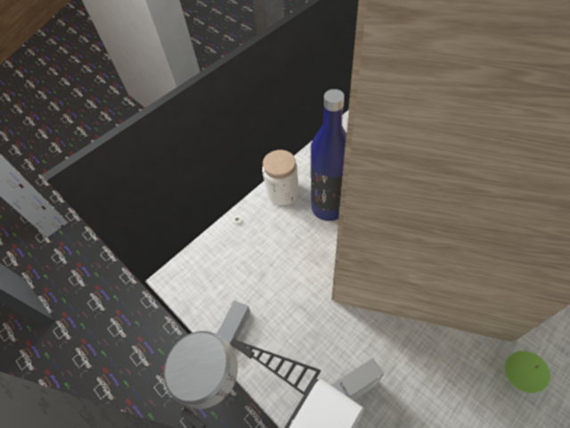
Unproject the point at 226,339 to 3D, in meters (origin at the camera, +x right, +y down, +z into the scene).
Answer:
(-0.101, 0.216, 0.684)

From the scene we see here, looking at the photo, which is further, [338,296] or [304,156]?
[304,156]

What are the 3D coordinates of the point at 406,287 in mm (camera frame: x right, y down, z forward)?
(188, 114, 611)

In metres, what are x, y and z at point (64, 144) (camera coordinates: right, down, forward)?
(-1.296, -0.411, 2.327)

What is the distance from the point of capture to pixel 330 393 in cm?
42.1

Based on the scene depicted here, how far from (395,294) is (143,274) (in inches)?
31.16

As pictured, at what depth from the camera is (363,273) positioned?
608mm

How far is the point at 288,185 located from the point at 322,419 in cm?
48.3

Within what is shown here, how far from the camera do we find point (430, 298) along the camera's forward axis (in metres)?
0.62

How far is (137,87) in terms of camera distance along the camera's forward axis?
230.2cm

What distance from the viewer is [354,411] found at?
406mm

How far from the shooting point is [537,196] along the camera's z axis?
0.38m

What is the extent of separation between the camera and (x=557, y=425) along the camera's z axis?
1.999 ft

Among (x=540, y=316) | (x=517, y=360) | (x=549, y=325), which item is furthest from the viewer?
(x=549, y=325)

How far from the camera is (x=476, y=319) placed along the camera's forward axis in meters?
0.64

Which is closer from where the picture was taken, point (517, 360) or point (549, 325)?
point (517, 360)

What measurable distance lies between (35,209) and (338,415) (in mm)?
1886

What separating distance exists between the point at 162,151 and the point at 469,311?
73.0 centimetres

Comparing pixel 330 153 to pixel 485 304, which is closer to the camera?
pixel 485 304

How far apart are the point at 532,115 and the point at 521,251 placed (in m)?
0.21

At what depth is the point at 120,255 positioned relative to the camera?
1042 mm

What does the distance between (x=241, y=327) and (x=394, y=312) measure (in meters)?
0.28

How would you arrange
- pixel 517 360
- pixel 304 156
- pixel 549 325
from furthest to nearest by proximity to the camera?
pixel 304 156 > pixel 549 325 > pixel 517 360
